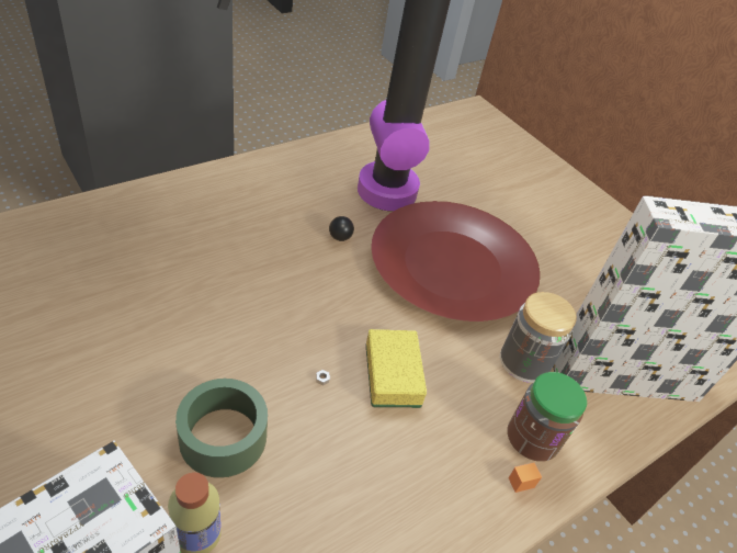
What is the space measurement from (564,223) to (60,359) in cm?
82.5

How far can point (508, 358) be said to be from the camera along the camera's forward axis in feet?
2.79

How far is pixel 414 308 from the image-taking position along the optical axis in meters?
0.93

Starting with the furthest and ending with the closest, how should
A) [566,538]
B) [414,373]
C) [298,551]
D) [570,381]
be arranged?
[566,538] → [414,373] → [570,381] → [298,551]

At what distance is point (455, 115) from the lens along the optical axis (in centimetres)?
132.8

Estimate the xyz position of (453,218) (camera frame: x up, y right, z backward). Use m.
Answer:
(0.097, 0.143, -1.067)

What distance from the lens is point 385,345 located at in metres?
0.83

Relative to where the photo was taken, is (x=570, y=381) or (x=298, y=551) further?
(x=570, y=381)

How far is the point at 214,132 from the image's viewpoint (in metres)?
1.81

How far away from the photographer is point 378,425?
783 mm

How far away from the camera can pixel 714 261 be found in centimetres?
68.8

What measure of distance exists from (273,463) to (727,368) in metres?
0.59

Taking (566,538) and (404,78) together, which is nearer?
(404,78)

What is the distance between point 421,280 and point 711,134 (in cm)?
51.6

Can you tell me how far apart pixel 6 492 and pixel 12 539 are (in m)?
0.14

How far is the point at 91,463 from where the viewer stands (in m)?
0.60

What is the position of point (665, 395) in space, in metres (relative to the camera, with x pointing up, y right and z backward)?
(-0.162, 0.405, -0.869)
